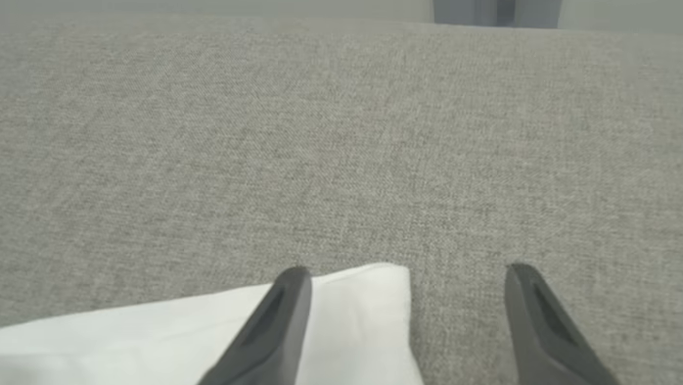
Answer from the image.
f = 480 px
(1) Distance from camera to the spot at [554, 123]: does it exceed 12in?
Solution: no
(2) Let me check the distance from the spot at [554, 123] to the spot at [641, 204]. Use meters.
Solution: 0.035m
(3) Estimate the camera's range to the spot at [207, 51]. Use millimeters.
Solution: 194mm
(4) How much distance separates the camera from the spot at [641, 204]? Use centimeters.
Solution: 11.4cm
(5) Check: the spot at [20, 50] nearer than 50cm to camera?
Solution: yes
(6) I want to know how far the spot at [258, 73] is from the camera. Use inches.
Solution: 7.0in
